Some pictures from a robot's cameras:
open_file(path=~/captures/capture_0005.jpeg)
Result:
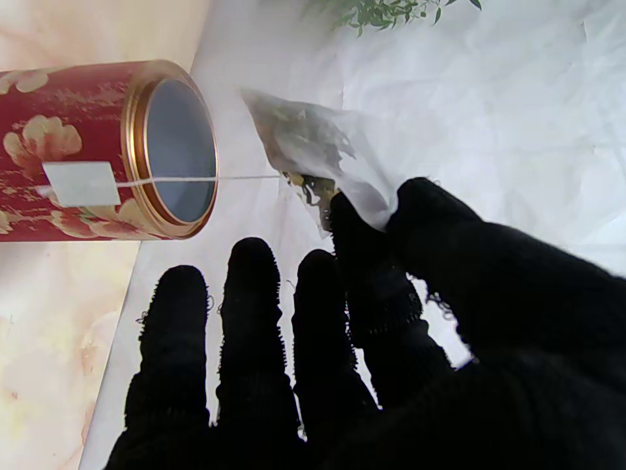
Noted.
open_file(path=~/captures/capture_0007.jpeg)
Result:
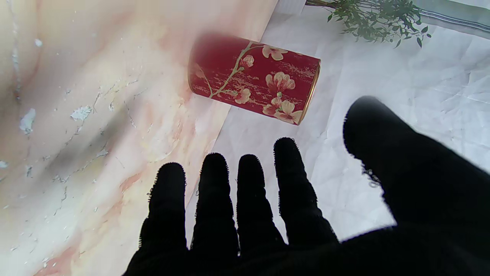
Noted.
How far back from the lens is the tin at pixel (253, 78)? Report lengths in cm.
I'd estimate 28.1 cm.
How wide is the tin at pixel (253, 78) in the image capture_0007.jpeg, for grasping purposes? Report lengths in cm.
9.5 cm or so.
